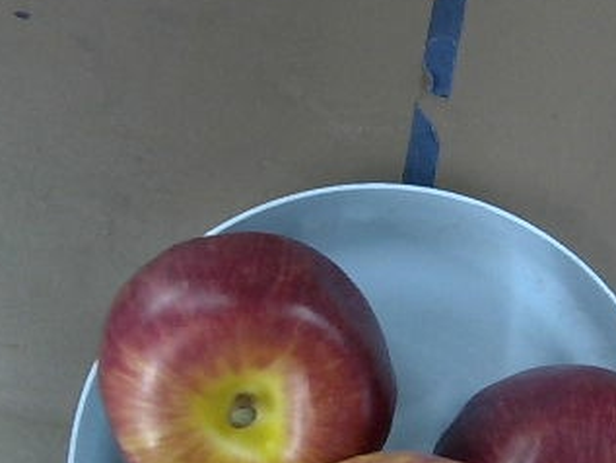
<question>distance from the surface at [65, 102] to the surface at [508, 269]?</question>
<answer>About 143 mm</answer>
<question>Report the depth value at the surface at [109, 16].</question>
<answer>About 276 mm</answer>
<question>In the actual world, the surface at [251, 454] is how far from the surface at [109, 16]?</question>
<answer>About 141 mm</answer>
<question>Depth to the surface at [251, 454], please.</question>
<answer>About 214 mm</answer>
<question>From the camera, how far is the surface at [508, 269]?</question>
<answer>About 268 mm</answer>
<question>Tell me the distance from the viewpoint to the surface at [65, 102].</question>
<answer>About 279 mm</answer>
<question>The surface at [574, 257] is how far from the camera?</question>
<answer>About 254 mm</answer>
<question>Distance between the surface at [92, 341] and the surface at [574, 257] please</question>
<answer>About 149 mm</answer>
